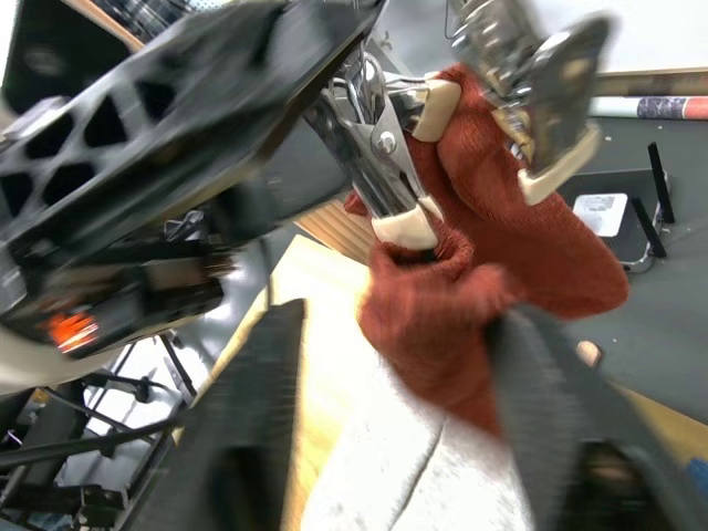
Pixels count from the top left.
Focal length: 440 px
Compute the depth of the spot at (178, 202) in camera coordinates. Answer in inches. -> 2.9 inches.
is the metal clip near (382, 155) closer than 2 inches to the camera -> No.
Estimate how far from the lens the spot at (91, 257) is. Answer in inches. -> 3.2 inches.
Give me the depth of the spot at (294, 351). Answer in inches. -> 3.1 inches.
Camera distance of the spot at (404, 498)? Answer in inches. -> 10.6 inches.
Work out how far the spot at (319, 461) is from the camera's viewpoint. Answer in inches. -> 13.8 inches.
